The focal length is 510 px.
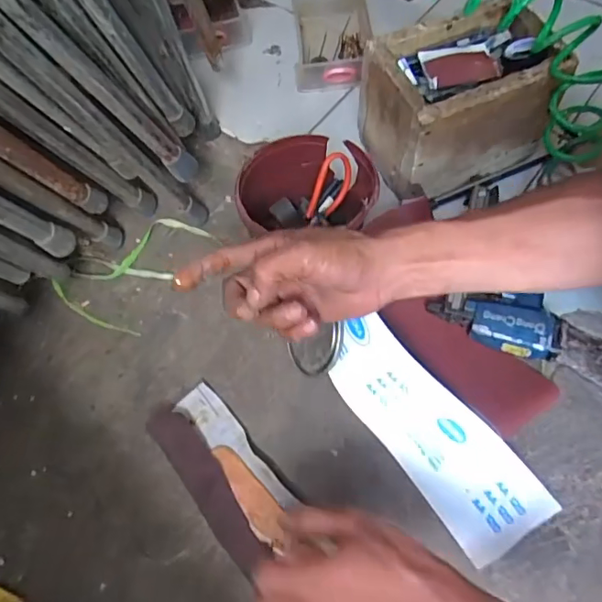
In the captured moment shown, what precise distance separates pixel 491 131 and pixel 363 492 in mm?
428

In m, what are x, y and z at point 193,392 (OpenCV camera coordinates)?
(-0.121, 0.100, 0.582)

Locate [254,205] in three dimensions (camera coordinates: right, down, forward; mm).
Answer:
(-58, -119, 618)

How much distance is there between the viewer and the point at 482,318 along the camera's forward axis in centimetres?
57.6

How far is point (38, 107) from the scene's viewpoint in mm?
466

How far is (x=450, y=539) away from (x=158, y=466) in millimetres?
308

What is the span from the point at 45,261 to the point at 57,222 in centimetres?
4.6

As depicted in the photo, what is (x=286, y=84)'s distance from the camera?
30.68 inches

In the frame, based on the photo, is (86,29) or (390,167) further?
(390,167)

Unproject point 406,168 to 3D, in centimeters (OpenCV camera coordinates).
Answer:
(12.5, -16.0, 59.7)

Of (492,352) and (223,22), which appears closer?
(492,352)

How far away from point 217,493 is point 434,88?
0.492 meters

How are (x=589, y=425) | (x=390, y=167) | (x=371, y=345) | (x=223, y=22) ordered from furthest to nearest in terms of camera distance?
(x=223, y=22), (x=390, y=167), (x=589, y=425), (x=371, y=345)

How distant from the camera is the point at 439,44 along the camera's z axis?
585 millimetres

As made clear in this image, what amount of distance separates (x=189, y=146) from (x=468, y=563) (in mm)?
626

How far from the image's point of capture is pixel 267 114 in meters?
0.790

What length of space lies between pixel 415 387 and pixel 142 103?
0.423 m

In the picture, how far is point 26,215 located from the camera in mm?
494

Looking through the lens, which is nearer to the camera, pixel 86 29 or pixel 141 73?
pixel 86 29

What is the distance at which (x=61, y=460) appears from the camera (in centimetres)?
56.6

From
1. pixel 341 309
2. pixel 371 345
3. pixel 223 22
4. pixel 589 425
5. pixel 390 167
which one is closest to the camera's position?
pixel 341 309

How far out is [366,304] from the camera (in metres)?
0.406

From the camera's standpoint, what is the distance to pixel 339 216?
2.074 feet
